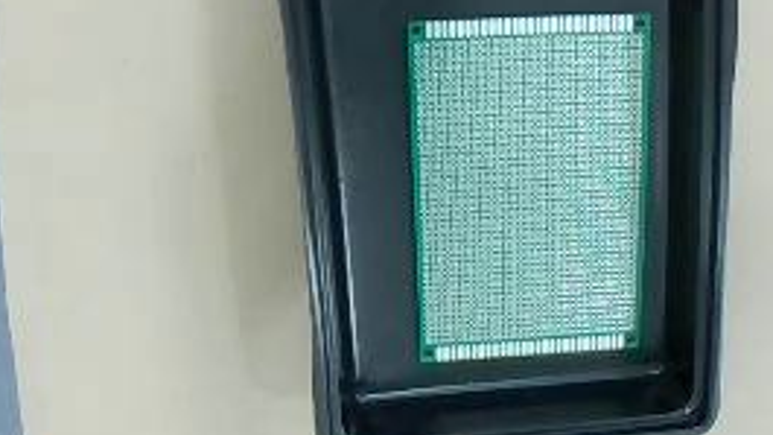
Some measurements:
The width across the green board near (529, 109) works out to 8.0 centimetres.
From the viewpoint of this photo, the green board near (529, 109) is 33.8 centimetres away.
